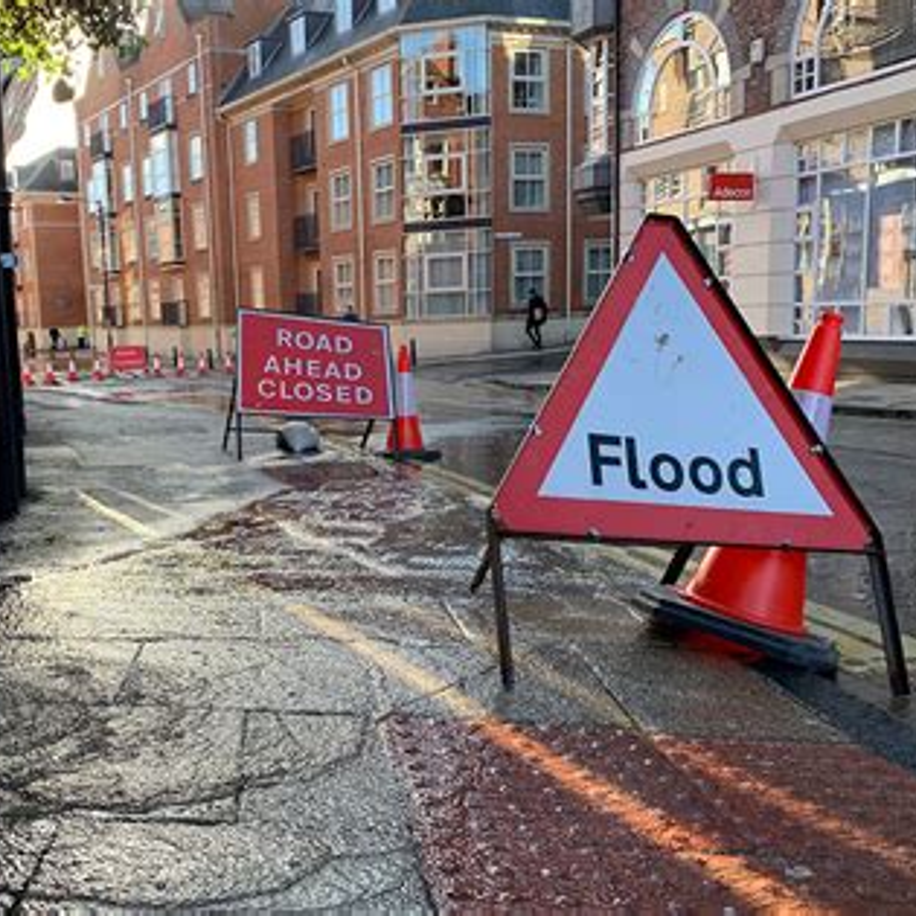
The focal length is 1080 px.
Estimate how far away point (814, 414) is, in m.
4.293
